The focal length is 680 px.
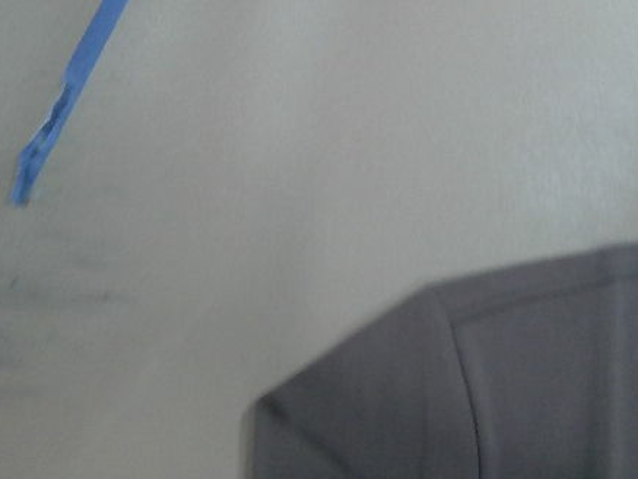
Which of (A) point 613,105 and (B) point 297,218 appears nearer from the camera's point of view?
(B) point 297,218

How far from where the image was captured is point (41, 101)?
0.287m

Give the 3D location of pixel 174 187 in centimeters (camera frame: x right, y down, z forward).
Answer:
(-5.8, -2.1, 28.0)

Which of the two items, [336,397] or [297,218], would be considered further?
[297,218]

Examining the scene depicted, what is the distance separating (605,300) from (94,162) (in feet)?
0.724

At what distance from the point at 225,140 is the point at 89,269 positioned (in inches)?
2.99

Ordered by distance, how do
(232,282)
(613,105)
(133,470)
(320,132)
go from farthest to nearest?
(613,105) → (320,132) → (232,282) → (133,470)

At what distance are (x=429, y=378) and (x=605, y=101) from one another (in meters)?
0.166

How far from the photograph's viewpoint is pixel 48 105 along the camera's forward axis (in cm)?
28.6

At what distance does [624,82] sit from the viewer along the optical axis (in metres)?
0.328

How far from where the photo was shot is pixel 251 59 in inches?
12.05

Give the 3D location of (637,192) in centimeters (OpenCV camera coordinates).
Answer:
(14.8, -2.2, 30.7)

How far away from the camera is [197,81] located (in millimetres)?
299

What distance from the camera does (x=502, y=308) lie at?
0.915ft

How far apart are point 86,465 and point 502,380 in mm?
157

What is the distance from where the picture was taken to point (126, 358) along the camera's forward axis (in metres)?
0.254

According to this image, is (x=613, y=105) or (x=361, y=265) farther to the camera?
(x=613, y=105)

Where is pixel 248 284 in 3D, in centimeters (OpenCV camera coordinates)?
(-2.7, 1.8, 27.0)

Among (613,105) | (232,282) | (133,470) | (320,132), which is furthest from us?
(613,105)

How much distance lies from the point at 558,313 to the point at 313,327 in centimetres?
10.4

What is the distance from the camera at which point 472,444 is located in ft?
0.836

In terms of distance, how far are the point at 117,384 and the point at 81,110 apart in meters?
0.115

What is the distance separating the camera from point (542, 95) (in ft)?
1.047
